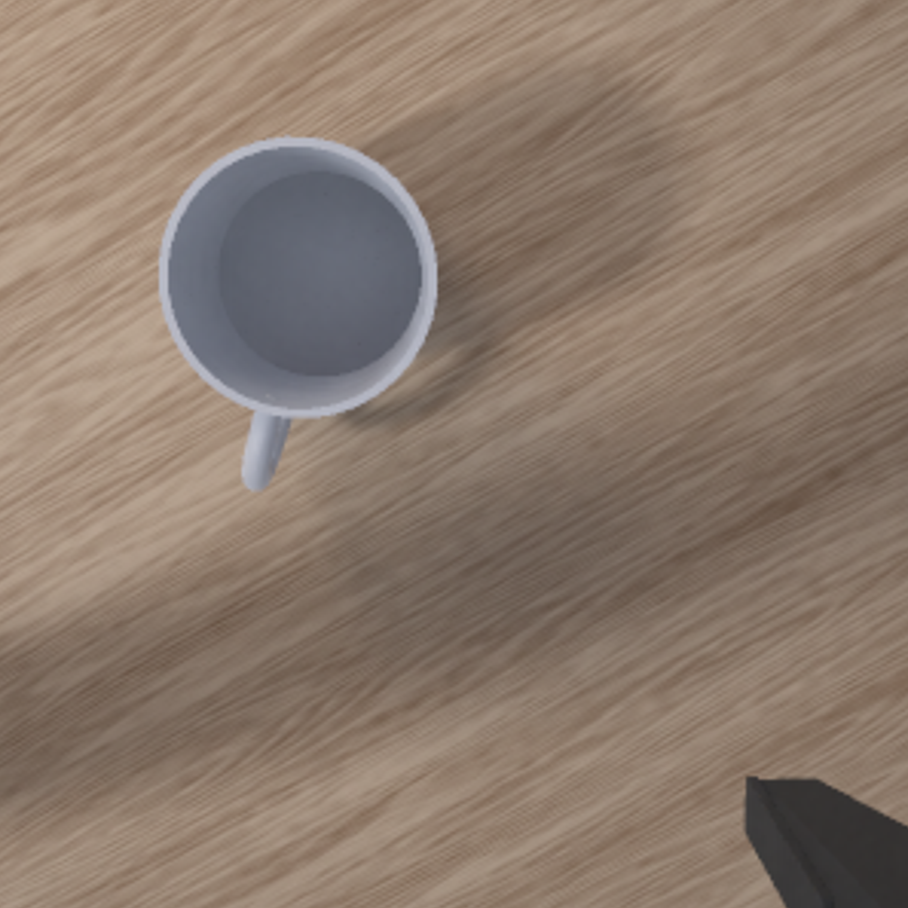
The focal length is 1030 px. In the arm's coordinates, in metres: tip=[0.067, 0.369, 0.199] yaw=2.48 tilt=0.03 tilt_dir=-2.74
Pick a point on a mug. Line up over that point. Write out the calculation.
Mug: pixel (298, 285)
Spot straight below the gripper: (342, 406)
Gap right in the picture ~ -0.022 m
Gap up in the picture ~ 0.038 m
Picture right, in the arm's axes = (cos(yaw), sin(yaw)) = (cos(2.48), sin(2.48)) = (-0.789, 0.614)
Picture up, in the arm's axes = (-sin(yaw), cos(yaw)) = (-0.614, -0.789)
Move = gap right * picture right + gap up * picture up = -0.022 * (-0.789, 0.614) + 0.038 * (-0.614, -0.789) = (-0.006, -0.043) m
New position = tip + move = (0.067, 0.369) + (-0.006, -0.043) = (0.061, 0.326) m
Distance to move = sqrt((-0.006)**2 + (-0.043)**2) = 0.043 m
Already lined up (within 0.02 m)? 0.043 >= 0.02, so no
